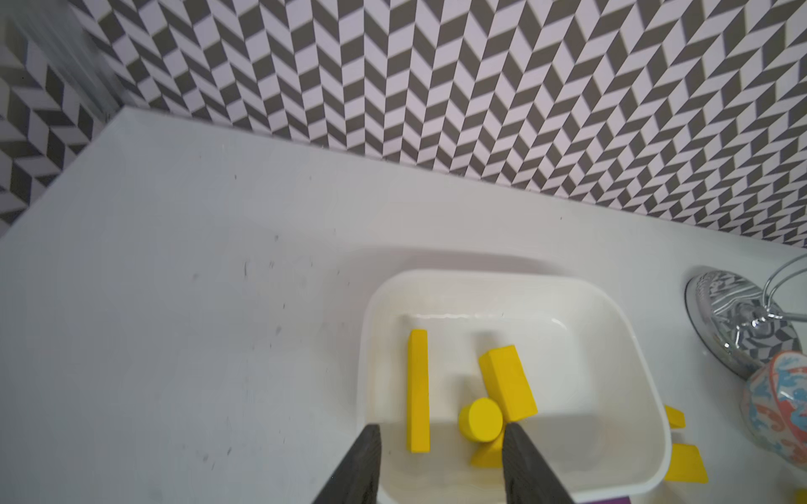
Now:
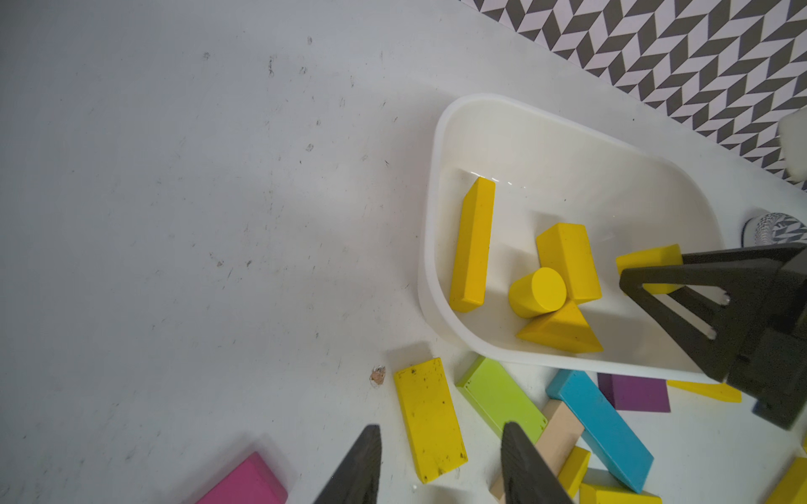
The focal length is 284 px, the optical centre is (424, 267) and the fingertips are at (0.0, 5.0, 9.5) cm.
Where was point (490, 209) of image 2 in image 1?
[425, 356]
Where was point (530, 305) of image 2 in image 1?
[472, 436]
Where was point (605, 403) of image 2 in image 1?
out of view
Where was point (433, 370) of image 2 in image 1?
out of view
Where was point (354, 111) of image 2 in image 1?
[313, 286]
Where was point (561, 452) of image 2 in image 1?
out of view
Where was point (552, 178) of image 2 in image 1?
[484, 305]
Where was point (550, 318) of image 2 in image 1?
[492, 446]
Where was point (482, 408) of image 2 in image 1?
out of view
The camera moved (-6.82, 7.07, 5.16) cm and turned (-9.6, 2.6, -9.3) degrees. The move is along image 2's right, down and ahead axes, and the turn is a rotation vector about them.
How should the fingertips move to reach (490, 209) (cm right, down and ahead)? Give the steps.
Match in image 1: (425, 356)
Lens distortion: small, but non-square pixels can throw off triangulation
Depth ≈ 21.7 cm
Right of the camera ≈ 5.0 cm
Down from the camera ≈ -4.2 cm
Offset = (right, down, depth) - fingertips = (5.0, -4.2, 21.7) - (0.0, 5.0, 9.5) = (5.0, -9.2, 12.2) cm
If I closed now, would that point be between the fingertips? no
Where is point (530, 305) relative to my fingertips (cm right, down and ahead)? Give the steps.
Match in image 1: (472, 436)
Lens distortion: small
Without the rotation = (472, 436) rotated by (9.6, -2.6, 9.3) degrees = (434, 380)
Disparity in x = 434 - 530 = -96 px
Pixels from centre = 434 - 424 = 10 px
Depth = (focal length * move right - pixels from centre * move ahead) / disparity = (284 * (-6.82) - 10 * 5.16) / (-96) = (-1936.88 - 51.6) / (-96) = -1988.48 / (-96) = 20.7 cm
Right of the camera ≈ 7.6 cm
Down from the camera ≈ 2.6 cm
Offset = (right, down, depth) - fingertips = (7.6, 2.6, 20.7) - (0.0, 5.0, 9.5) = (7.6, -2.4, 11.2) cm
If I closed now, would that point be between the fingertips? no
